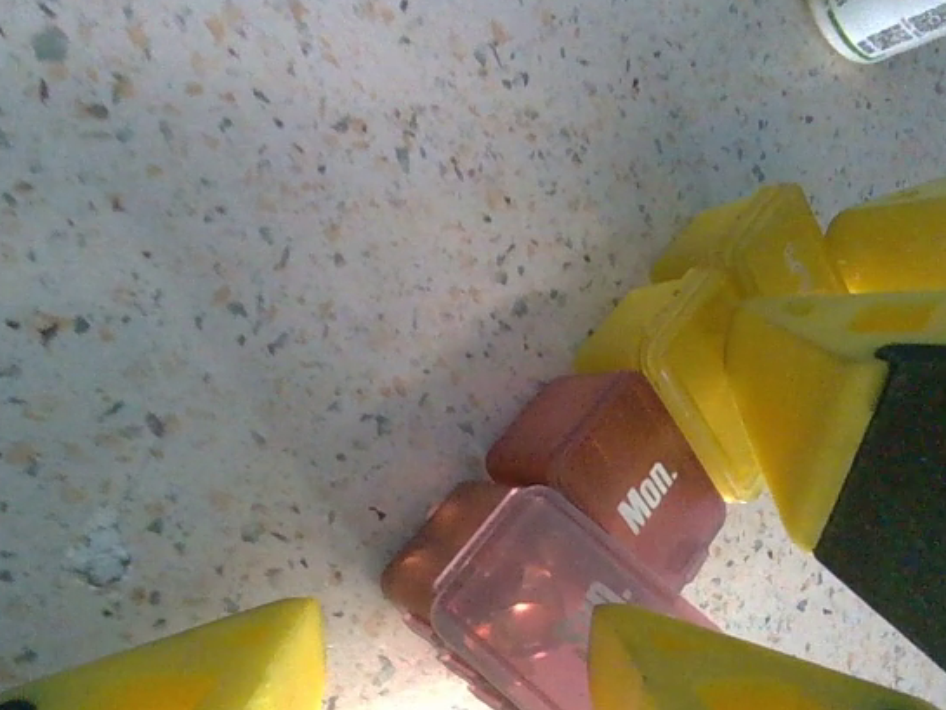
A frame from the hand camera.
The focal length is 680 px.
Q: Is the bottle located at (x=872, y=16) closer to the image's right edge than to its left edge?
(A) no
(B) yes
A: B
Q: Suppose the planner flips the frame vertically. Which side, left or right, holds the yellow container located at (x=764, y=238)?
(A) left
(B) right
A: B
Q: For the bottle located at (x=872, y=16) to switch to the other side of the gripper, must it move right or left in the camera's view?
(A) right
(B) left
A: B
